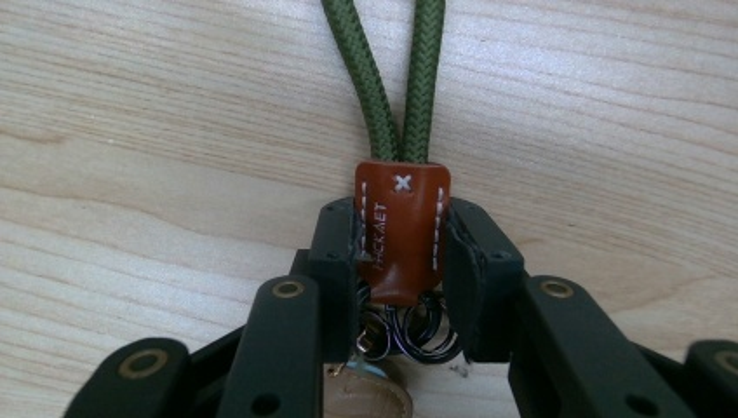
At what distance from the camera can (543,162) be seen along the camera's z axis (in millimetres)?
105

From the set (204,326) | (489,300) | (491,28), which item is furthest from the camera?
(204,326)

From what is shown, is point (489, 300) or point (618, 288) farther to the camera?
point (618, 288)

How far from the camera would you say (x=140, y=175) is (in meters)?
0.107

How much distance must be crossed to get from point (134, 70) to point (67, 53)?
0.71 inches

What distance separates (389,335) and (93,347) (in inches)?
3.85

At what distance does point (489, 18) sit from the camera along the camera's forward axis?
0.096 metres

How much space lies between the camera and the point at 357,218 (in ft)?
0.283

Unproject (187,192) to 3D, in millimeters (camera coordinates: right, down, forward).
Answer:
(-52, -5, 108)

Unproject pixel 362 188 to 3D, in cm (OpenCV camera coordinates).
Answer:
(-0.1, -0.4, 8.4)

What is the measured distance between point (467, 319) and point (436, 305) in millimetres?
14

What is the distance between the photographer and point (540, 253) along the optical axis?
0.111 m

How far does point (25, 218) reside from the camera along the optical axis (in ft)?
0.362

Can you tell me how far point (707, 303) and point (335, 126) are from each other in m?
0.124

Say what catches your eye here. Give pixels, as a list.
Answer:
- green cord [423, 80]

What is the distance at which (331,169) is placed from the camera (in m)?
0.106

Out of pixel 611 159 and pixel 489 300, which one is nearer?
pixel 489 300

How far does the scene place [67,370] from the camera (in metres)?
0.122
